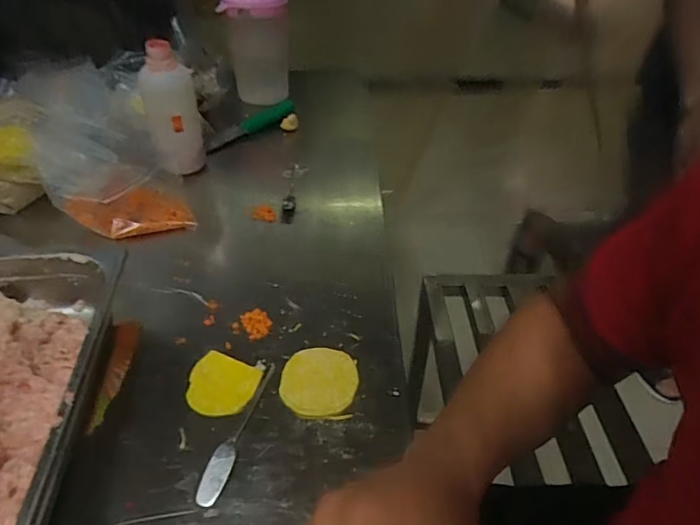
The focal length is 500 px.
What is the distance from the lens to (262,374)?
1.536ft

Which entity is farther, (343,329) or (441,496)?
(343,329)

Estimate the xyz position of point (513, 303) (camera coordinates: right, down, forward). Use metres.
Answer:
(0.311, 0.078, 0.954)

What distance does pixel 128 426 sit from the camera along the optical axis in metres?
0.42

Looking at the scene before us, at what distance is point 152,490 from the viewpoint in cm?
38.6

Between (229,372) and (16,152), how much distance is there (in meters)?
0.44

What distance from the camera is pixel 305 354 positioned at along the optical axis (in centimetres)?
49.0

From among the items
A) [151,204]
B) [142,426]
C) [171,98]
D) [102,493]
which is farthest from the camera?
[171,98]

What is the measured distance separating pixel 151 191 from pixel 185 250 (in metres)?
0.19

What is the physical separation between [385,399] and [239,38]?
733 millimetres

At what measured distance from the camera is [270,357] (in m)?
0.49

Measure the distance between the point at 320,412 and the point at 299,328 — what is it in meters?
0.10

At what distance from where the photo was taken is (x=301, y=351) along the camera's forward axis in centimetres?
49.5

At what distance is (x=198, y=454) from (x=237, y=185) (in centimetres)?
66.0

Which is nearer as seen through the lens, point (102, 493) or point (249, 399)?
point (102, 493)

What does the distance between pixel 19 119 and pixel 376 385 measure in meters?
0.62

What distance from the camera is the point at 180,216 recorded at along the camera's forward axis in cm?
65.3

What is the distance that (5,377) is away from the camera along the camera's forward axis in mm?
386

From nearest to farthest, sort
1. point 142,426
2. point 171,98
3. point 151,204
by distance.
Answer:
point 142,426, point 151,204, point 171,98

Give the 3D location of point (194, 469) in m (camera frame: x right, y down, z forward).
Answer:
(-0.127, 0.169, 0.402)

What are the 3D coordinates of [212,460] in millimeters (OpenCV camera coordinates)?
(-112, 162, 402)

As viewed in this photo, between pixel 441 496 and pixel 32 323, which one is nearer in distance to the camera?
pixel 441 496

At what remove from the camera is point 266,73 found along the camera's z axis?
1049 millimetres
